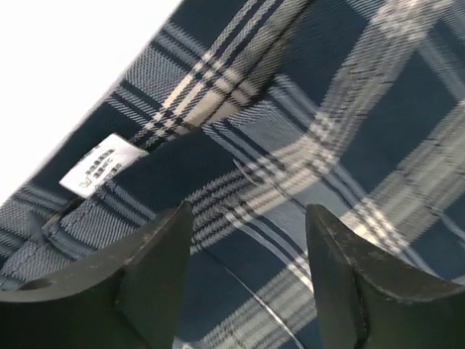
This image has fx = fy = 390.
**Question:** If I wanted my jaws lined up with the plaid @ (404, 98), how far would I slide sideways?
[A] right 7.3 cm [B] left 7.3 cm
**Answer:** [A] right 7.3 cm

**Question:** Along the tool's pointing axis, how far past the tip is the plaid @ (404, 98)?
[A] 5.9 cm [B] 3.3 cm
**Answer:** [A] 5.9 cm

